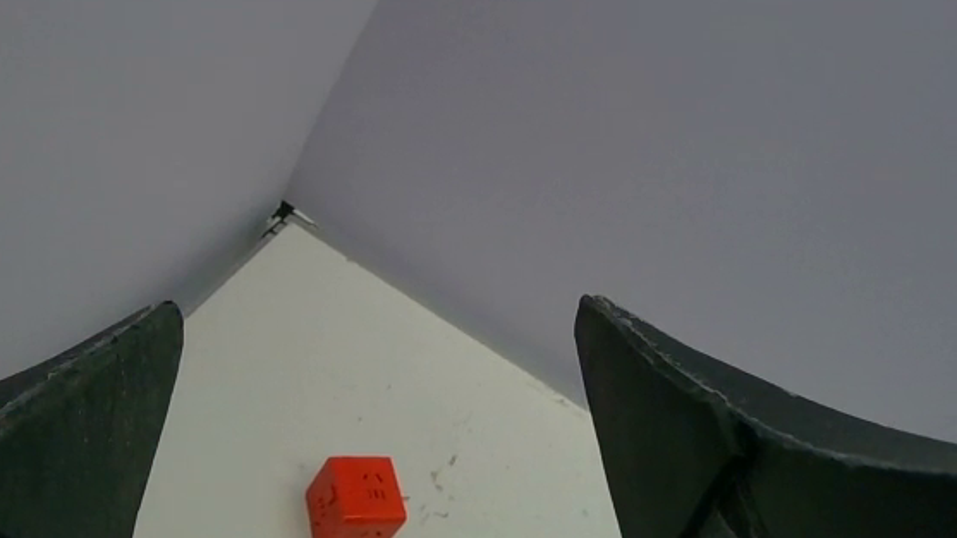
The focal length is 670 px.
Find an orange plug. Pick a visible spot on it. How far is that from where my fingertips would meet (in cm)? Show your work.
Where the fingertips would meet: pixel (381, 310), depth: about 14.8 cm
Orange plug: pixel (356, 504), depth: about 53.2 cm
Forward = object depth - fingertip depth = 53.2 - 14.8 = 38.4 cm
Right of the fingertips: about -4.1 cm
Down from the fingertips: about 21.9 cm
Straight-line distance = sqrt(forward^2 + right^2 + down^2) = sqrt(38.4^2 + (-4.1)^2 + 21.9^2) = 44.4 cm
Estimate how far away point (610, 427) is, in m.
0.126
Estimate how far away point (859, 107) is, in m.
0.674
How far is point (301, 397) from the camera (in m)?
0.666
